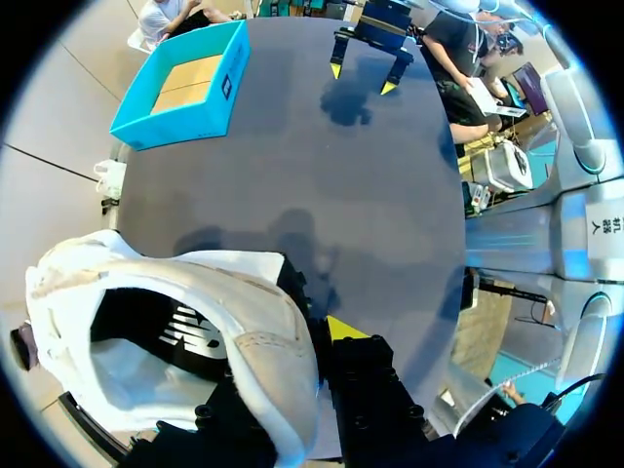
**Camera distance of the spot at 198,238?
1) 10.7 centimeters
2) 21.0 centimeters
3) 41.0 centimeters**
3

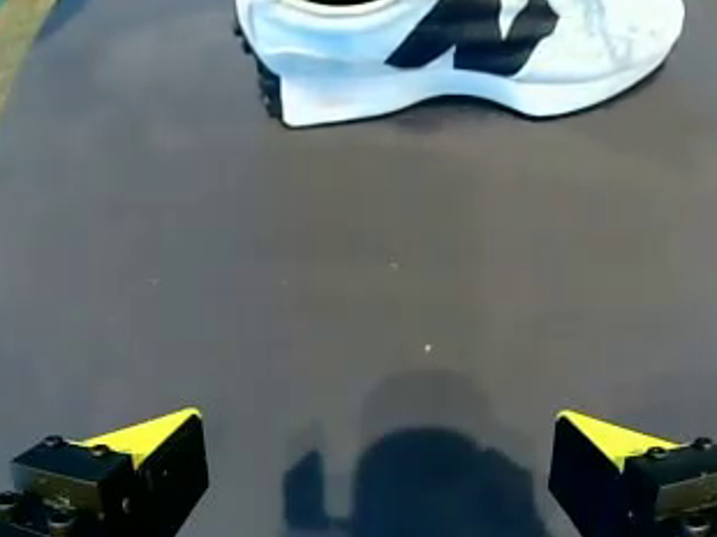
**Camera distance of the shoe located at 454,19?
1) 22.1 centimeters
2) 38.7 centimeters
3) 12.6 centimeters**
1

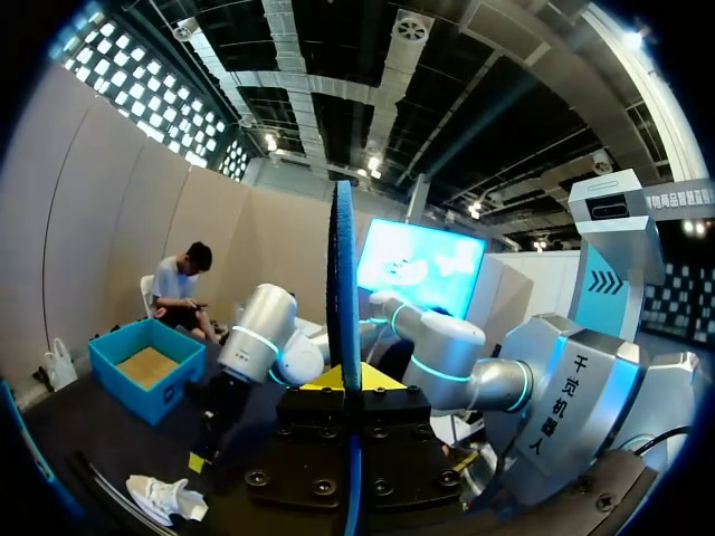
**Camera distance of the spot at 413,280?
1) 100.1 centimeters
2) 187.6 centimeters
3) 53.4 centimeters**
2

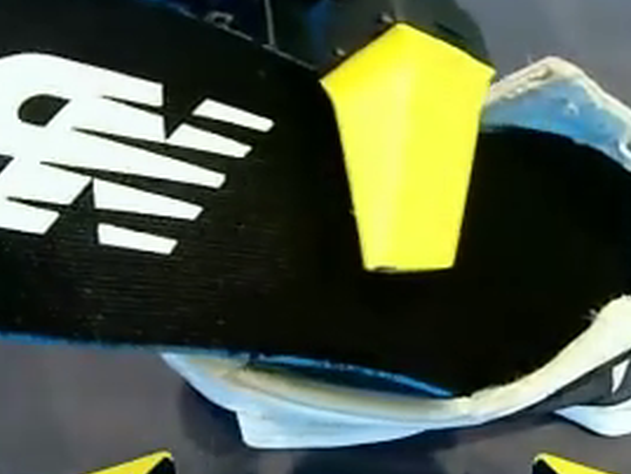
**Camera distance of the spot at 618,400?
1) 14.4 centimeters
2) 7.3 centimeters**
1

